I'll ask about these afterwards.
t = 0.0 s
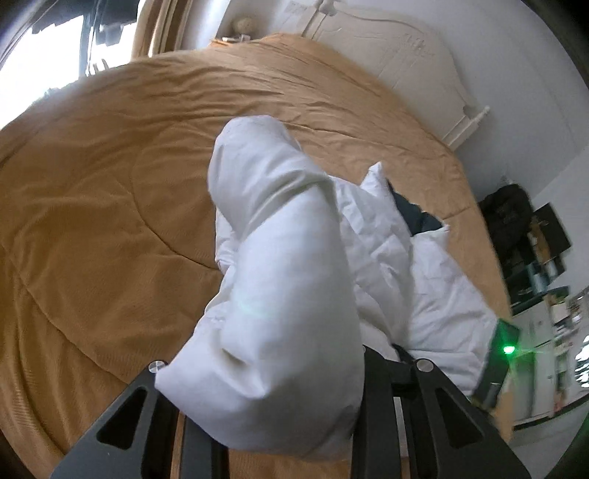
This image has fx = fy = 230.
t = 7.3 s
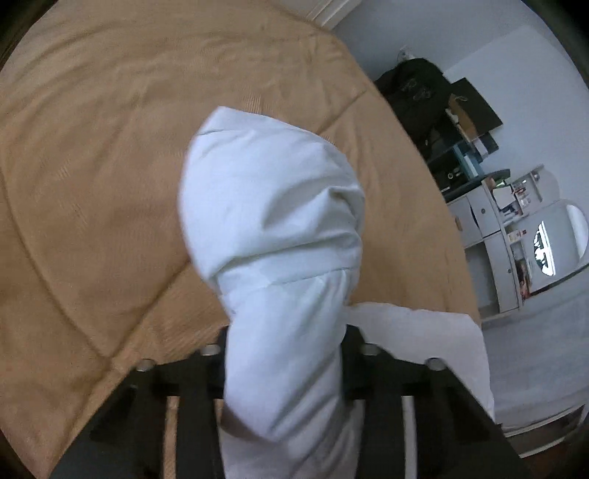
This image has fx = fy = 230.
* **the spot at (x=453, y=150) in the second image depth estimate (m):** 1.111
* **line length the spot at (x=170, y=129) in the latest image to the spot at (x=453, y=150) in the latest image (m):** 1.598
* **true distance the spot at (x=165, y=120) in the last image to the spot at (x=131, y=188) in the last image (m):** 0.082
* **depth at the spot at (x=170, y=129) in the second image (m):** 0.175
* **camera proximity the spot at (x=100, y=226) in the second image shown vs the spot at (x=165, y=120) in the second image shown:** spot at (x=100, y=226) in the second image shown
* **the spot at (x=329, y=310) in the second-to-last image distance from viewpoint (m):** 0.069
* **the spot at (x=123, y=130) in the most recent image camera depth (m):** 0.149
